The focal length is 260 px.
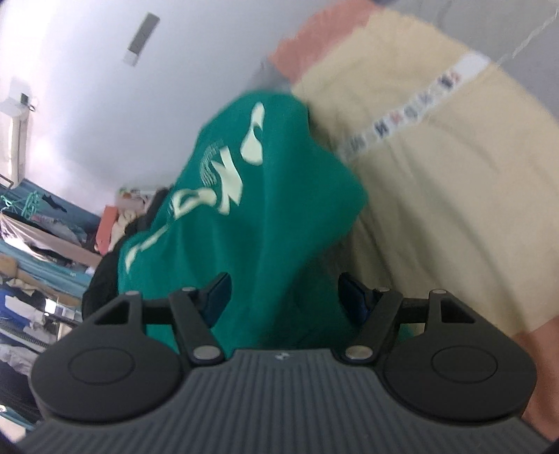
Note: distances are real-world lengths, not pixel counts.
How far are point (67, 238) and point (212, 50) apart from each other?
5.134 feet

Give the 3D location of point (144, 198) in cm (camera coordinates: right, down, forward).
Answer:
(-111.2, -15.9, 184.3)

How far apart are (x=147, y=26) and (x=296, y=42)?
1312mm

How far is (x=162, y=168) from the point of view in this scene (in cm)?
181.9

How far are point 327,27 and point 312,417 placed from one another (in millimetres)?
507

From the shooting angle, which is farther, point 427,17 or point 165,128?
point 165,128

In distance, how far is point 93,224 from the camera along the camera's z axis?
189.1 centimetres

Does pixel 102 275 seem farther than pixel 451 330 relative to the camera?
Yes

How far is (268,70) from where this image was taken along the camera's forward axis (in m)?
0.46

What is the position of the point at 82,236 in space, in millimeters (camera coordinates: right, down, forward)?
(-1596, 143, 1587)

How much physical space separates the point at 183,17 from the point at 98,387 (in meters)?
1.66

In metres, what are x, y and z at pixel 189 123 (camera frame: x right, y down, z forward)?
(-0.644, -0.647, 1.596)

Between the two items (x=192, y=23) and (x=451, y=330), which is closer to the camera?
(x=451, y=330)

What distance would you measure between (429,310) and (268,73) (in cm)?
50.9

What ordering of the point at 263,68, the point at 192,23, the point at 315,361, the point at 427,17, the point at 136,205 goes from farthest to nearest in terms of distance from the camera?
the point at 136,205 → the point at 192,23 → the point at 263,68 → the point at 427,17 → the point at 315,361

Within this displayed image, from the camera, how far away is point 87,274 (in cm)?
139.7

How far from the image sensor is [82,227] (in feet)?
5.55

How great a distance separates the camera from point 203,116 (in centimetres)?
157.8

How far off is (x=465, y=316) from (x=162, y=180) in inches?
83.95

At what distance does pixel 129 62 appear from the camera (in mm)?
1185

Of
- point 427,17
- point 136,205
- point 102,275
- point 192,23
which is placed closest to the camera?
point 427,17

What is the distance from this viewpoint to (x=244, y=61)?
1348 mm

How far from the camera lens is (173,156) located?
1764 mm
